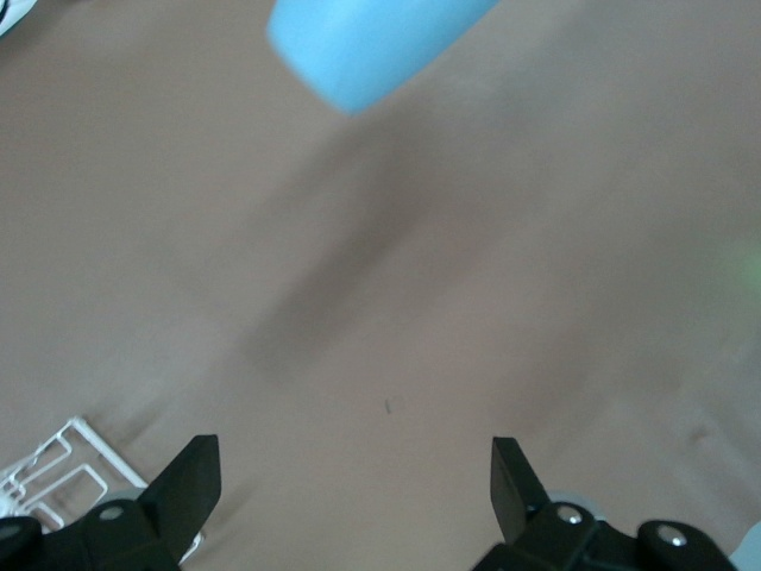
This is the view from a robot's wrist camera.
Move the end effector until it points at the blue cup at (352, 50) — how far in each direction, sideways and vertical?
Left 1.1 centimetres, up 21.0 centimetres.
In gripper-forward terms, how far away is the blue cup at (352, 50) from the tips?
16.3 centimetres.
